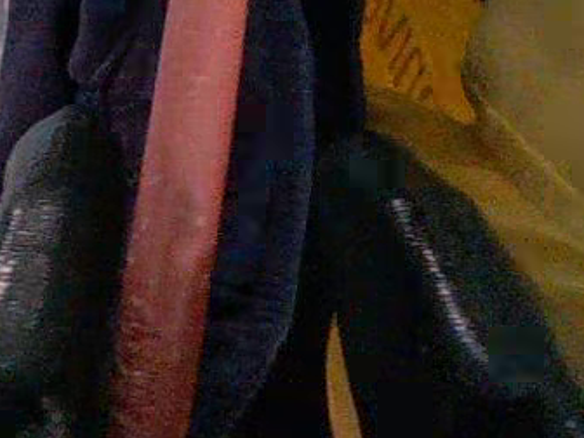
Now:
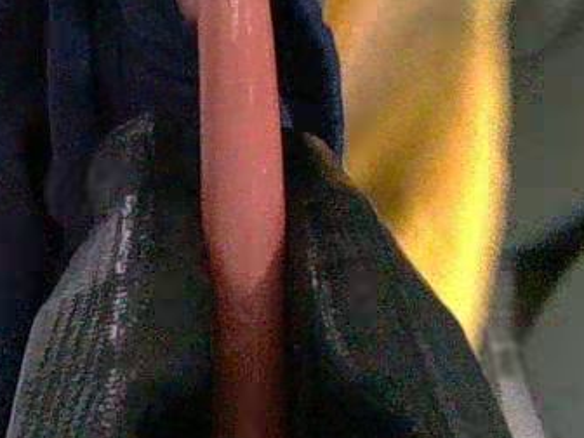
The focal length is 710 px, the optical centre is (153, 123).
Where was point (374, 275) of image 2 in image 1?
on the gripper
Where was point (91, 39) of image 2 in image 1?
moved
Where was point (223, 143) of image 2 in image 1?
moved
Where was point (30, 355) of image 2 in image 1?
on the gripper
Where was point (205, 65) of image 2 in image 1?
moved
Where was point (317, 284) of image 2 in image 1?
on the gripper
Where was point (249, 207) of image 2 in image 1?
moved
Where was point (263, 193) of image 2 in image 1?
moved
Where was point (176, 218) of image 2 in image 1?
on the gripper
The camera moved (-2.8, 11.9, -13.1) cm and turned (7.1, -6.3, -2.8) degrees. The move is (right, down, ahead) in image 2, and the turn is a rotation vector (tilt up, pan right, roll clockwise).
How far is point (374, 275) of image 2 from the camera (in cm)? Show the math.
In image 1: it moves with the camera, so can't triangulate
Estimated depth ≈ 6.2 cm
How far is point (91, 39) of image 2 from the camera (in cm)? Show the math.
In image 1: it moved, so can't triangulate
Estimated depth ≈ 12.6 cm
